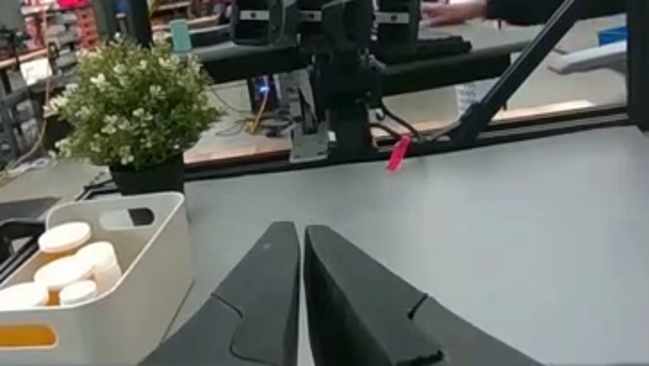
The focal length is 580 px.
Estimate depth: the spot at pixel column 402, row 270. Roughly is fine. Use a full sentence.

Measured from the camera, the spot at pixel column 402, row 270 is 41 centimeters away.

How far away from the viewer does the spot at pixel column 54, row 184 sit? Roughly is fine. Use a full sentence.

Relative to the camera, the spot at pixel column 54, row 184 sits at a depth of 274 centimeters.

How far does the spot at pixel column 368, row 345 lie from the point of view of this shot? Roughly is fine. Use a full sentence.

The distance between the lens and the spot at pixel column 368, row 345 is 7 centimeters.

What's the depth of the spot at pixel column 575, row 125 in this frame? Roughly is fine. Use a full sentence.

The distance from the camera to the spot at pixel column 575, row 125 is 59 centimeters.

